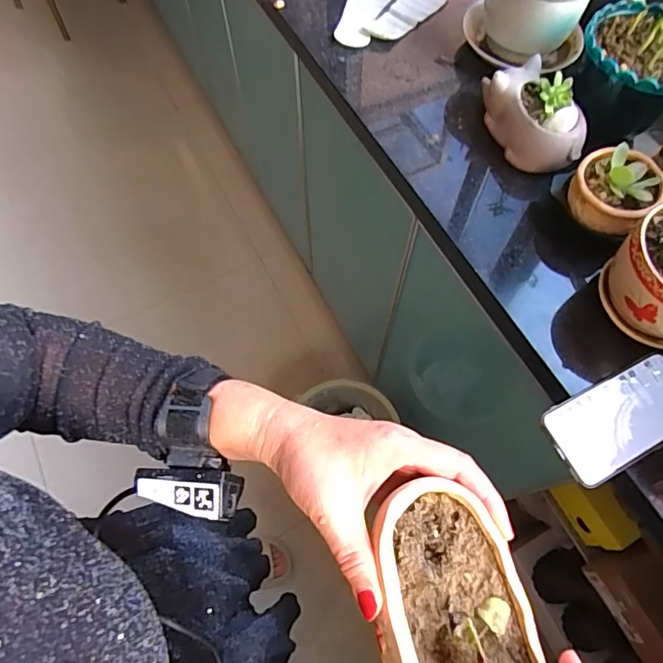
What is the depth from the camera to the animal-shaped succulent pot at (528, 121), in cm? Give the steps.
Edge pixels: (514, 67), (554, 172)
Actual size across the view ≈ 13.7 cm
Size in pixels = sqrt((554 - 514)^2 + (172 - 67)^2) = 112 px
Focal length ≈ 490 px
Depth = focal length * actual size / size in pixels = 490 * 13.7 / 112 = 59.9 cm
